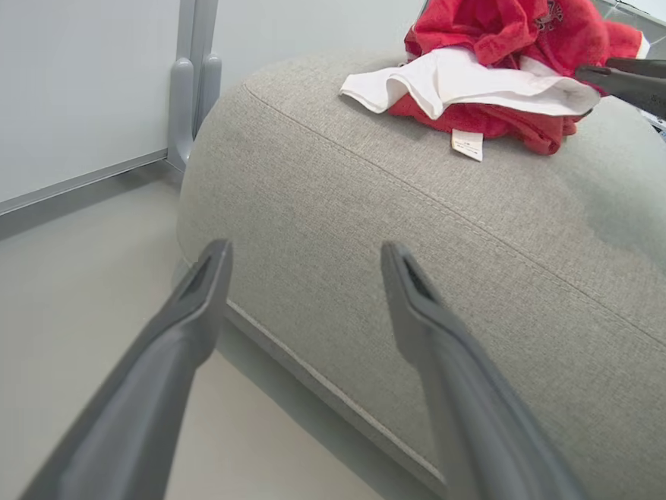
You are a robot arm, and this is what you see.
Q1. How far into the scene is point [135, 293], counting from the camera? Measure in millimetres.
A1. It's 492 millimetres away.

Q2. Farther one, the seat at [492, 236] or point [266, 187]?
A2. The more distant is point [266, 187].

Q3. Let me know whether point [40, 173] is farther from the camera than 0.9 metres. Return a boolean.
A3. false

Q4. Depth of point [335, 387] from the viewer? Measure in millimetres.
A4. Looks like 374 millimetres.

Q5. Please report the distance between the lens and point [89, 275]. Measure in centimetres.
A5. About 48.5 centimetres.

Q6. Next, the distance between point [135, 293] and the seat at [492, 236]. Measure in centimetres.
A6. Close to 44.9 centimetres.

